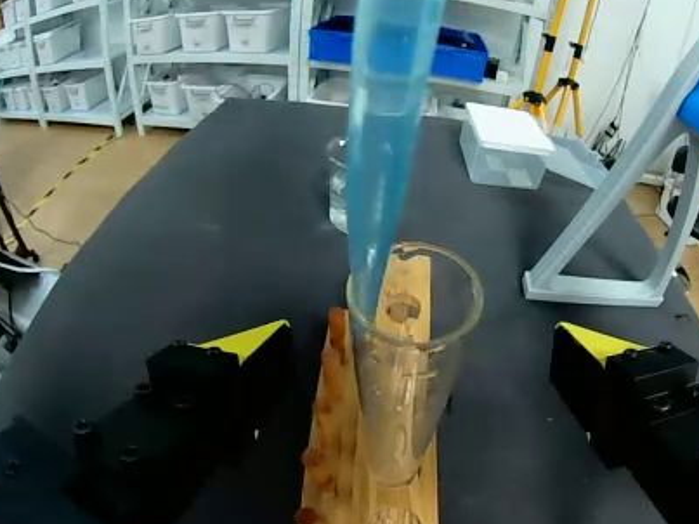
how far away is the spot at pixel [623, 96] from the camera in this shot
The depth is 171.7 cm.

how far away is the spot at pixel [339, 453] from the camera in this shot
The depth is 20.4 cm.

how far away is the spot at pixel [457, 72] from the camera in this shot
The depth is 144.3 cm.

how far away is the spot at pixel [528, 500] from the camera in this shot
The depth is 18.5 cm.

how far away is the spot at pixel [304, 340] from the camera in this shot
The depth is 28.6 cm.

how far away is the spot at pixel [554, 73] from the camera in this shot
The depth is 176.4 cm.

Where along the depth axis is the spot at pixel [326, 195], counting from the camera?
Estimated at 42.3 cm.

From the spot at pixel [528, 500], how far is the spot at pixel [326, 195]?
~36.4 cm

